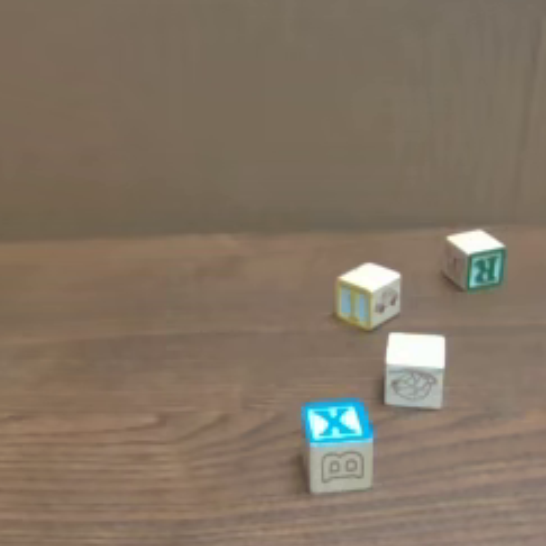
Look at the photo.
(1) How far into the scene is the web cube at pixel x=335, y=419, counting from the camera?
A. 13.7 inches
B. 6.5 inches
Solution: A
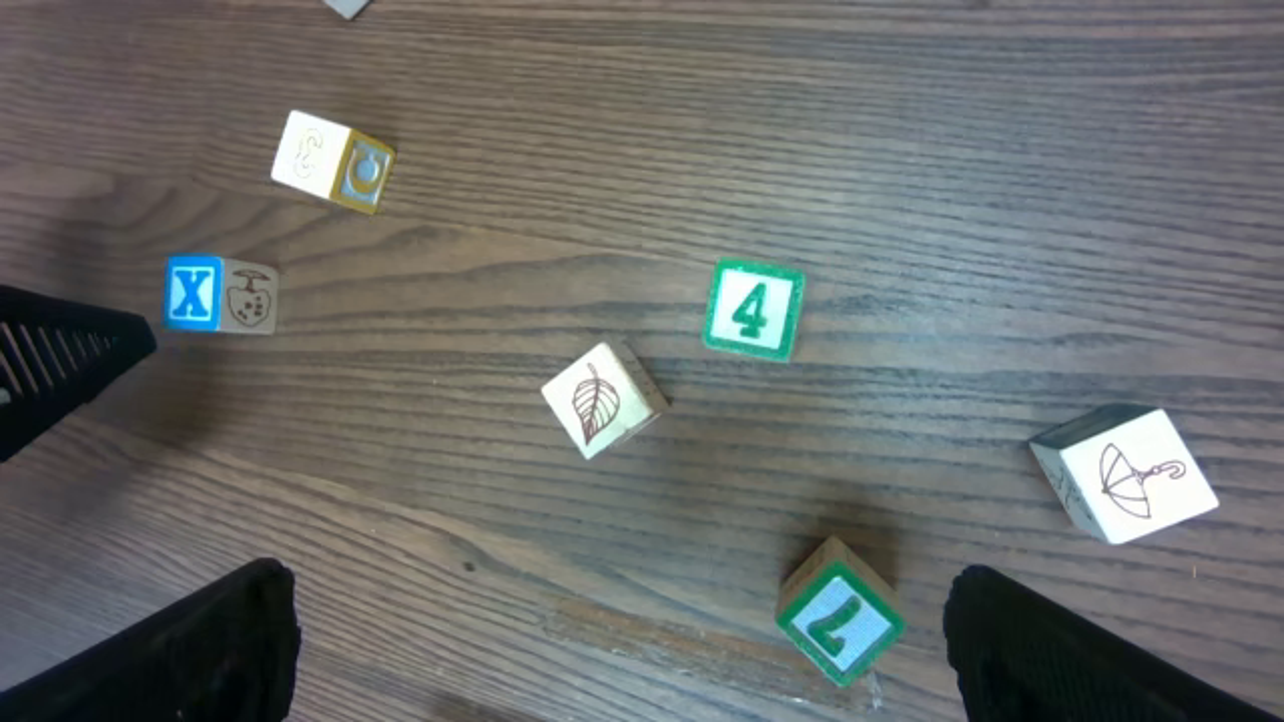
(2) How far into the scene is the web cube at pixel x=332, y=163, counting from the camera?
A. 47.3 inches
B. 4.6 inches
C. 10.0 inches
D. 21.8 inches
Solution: C
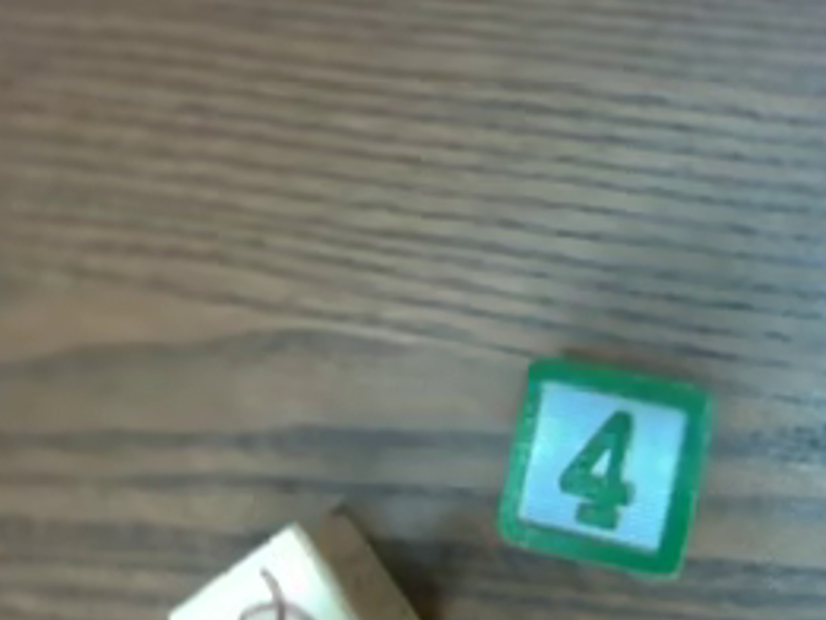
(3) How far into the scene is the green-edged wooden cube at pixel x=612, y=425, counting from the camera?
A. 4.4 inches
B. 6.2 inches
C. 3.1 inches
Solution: B
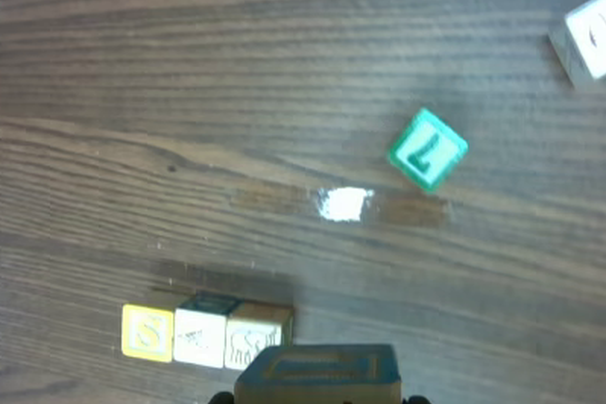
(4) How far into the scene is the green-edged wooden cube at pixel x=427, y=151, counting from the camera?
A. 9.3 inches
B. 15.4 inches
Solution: A
